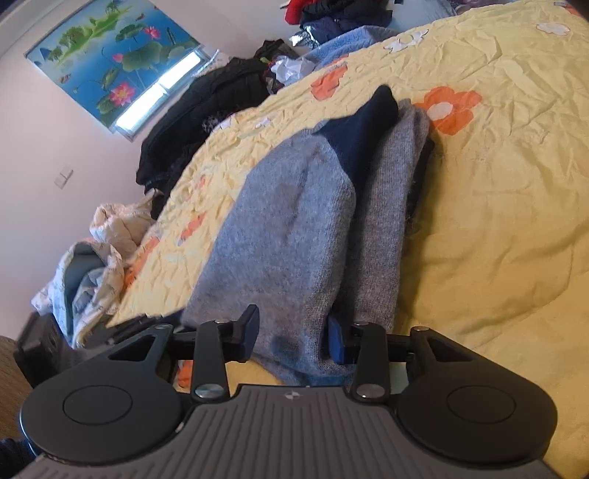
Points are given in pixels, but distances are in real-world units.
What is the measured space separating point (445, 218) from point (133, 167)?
2336 millimetres

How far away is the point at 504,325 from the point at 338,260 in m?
0.10

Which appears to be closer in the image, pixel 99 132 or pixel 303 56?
pixel 303 56

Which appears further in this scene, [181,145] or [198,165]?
[181,145]

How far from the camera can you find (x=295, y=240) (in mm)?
205

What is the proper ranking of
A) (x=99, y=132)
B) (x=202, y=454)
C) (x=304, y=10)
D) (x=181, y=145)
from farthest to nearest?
1. (x=99, y=132)
2. (x=304, y=10)
3. (x=181, y=145)
4. (x=202, y=454)

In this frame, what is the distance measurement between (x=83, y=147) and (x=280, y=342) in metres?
2.35

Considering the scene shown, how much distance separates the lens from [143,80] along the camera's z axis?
180.7 cm

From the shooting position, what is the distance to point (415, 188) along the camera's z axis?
0.19 meters

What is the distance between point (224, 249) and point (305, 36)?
65.60 inches

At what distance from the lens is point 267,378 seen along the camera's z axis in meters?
0.19

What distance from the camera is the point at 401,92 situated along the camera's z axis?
29.1 centimetres

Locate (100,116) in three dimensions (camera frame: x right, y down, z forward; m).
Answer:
(-1.549, -1.053, 1.646)

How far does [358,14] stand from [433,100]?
4.642ft

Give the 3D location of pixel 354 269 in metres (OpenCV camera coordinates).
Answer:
(0.037, 0.014, 0.158)

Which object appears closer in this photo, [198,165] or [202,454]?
[202,454]

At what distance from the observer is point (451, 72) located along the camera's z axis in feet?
0.81

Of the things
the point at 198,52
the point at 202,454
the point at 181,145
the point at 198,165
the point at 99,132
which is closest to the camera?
the point at 202,454

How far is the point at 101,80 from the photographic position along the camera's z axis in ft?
5.14

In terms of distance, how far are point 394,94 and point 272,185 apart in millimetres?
211

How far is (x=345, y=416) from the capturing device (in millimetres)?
49

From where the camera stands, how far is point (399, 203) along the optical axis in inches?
6.35

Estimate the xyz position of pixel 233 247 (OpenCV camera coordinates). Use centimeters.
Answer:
(-5.3, 0.1, 25.2)
